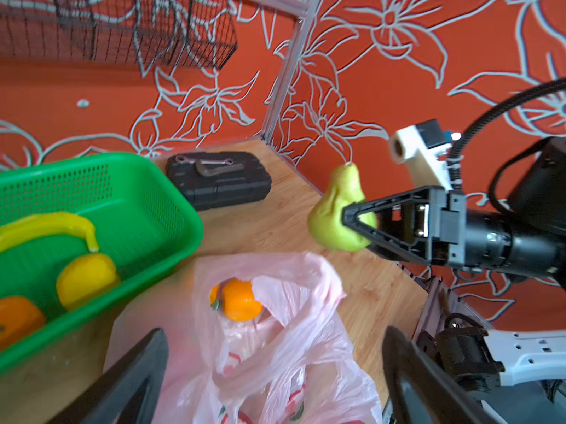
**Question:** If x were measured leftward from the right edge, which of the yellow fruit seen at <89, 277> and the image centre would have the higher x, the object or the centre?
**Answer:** The object

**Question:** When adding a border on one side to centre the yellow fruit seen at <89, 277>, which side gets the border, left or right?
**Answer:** Left

